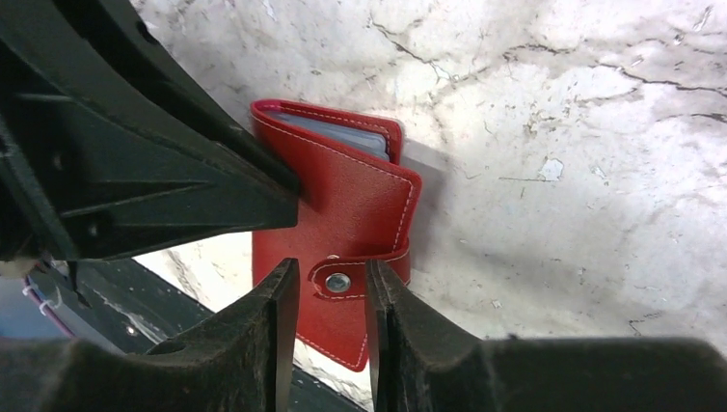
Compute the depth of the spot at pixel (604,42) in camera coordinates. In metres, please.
Looks like 0.119 metres.

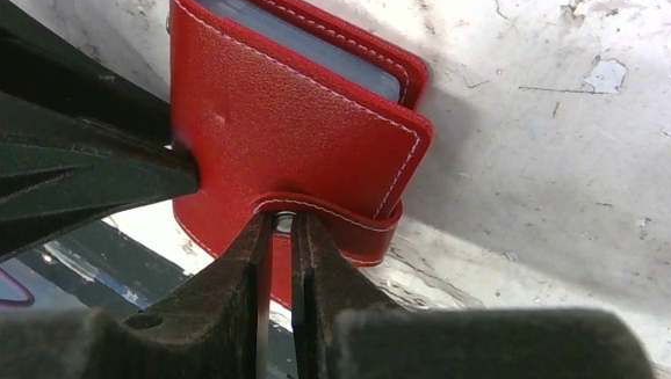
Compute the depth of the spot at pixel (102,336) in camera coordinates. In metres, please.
Looks like 0.033 metres.

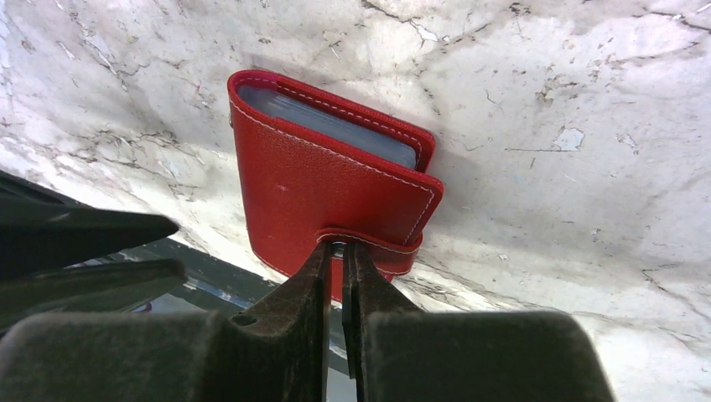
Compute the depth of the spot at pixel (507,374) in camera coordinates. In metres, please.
Looks like 0.030 metres.

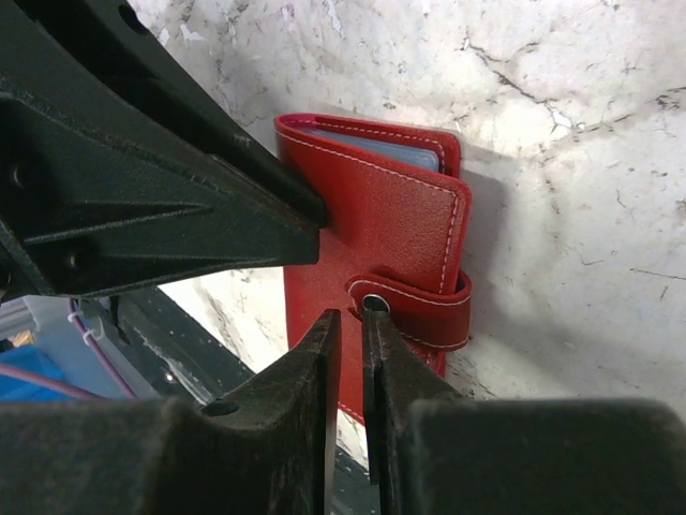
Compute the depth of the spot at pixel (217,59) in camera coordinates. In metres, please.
Looks like 0.200 metres.

